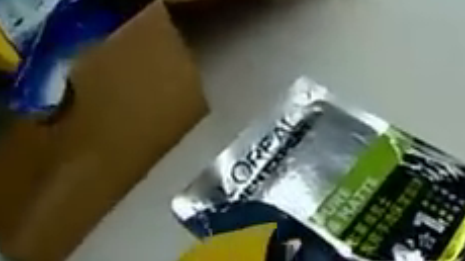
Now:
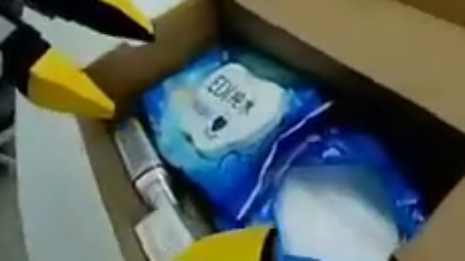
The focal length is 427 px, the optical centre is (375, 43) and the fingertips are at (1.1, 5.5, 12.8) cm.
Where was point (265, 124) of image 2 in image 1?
[45, 14]
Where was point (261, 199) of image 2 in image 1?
[28, 71]
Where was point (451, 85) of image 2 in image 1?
out of view
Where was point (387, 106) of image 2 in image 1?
out of view
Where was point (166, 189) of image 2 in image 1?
out of view
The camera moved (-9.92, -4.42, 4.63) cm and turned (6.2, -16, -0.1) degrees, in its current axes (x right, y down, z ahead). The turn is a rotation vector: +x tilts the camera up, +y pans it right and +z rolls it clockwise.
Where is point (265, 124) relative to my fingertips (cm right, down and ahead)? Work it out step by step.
Same point in image 1: (45, 14)
Lens distortion: too large to triangulate
Depth by eye ~ 26.8 cm
Right of the camera ~ -7.1 cm
Down from the camera ~ 5.3 cm
From the fingertips = (right, down, depth) - fingertips = (-7.1, 5.3, 26.8) - (1.1, 5.5, 12.8) = (-8.2, -0.2, 14.0) cm
Is that point where the fingertips would close? no
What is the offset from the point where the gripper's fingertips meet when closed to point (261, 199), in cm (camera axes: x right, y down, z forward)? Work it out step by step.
Same point in image 1: (28, 71)
Lens distortion: too large to triangulate
Depth by eye ~ 22.3 cm
Right of the camera ~ -6.4 cm
Down from the camera ~ 8.8 cm
From the fingertips = (right, down, depth) - fingertips = (-6.4, 8.8, 22.3) - (1.1, 5.5, 12.8) = (-7.5, 3.3, 9.5) cm
Is that point where the fingertips would close? no
